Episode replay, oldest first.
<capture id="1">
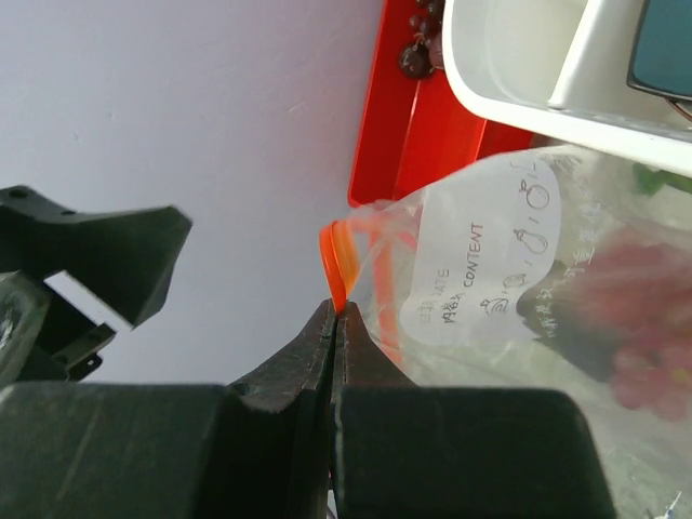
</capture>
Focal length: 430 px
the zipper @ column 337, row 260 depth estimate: 13.9 centimeters
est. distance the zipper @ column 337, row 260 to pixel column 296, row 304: 63.5 centimeters
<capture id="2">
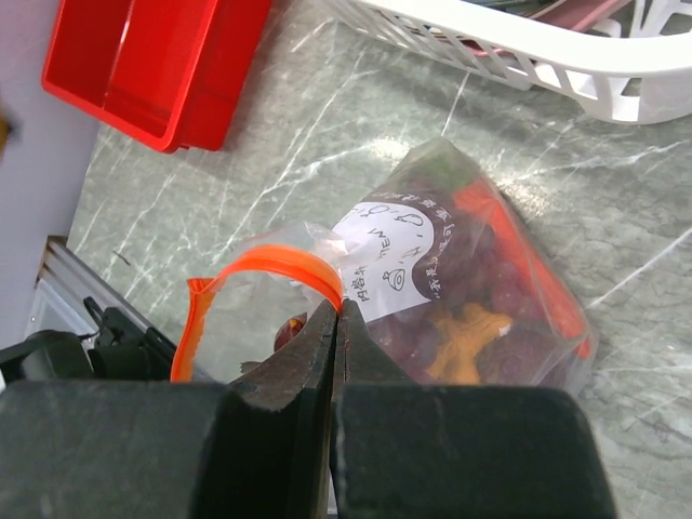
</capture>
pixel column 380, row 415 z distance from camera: 3.2 centimeters
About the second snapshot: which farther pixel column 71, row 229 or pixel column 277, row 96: pixel column 71, row 229
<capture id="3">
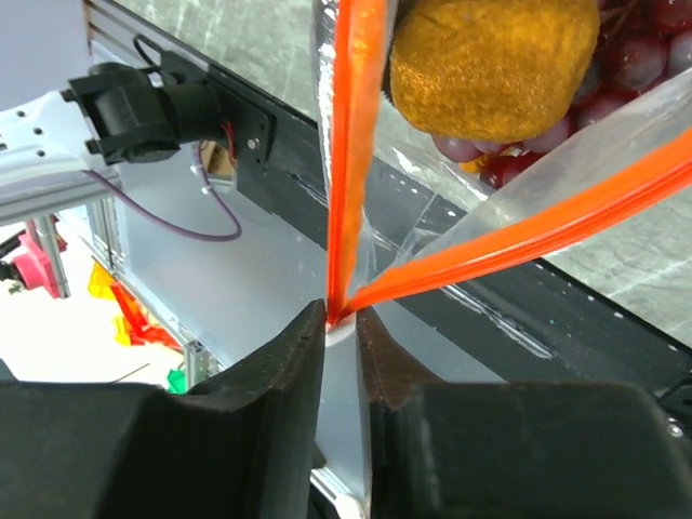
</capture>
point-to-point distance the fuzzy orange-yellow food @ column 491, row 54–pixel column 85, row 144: 36.8 centimeters
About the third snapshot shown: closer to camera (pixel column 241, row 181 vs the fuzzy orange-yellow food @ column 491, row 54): the fuzzy orange-yellow food @ column 491, row 54
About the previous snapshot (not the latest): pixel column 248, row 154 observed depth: 46.5 centimeters
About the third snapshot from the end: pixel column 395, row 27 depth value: 60.0 centimeters
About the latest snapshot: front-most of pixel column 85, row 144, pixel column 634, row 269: pixel column 634, row 269
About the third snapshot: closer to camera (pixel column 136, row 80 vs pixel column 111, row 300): pixel column 136, row 80
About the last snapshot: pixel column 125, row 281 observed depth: 92.0 centimeters
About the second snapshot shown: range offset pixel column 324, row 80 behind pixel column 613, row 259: 12.5 centimeters
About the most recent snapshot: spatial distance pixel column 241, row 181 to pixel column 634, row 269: 41.1 centimeters
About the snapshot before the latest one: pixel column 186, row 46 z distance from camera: 52.0 centimeters
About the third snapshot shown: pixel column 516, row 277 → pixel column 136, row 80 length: 38.6 centimeters
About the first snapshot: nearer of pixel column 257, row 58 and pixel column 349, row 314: pixel column 349, row 314
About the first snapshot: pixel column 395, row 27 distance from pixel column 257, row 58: 20.2 centimeters
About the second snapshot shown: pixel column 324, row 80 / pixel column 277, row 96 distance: 5.9 centimeters
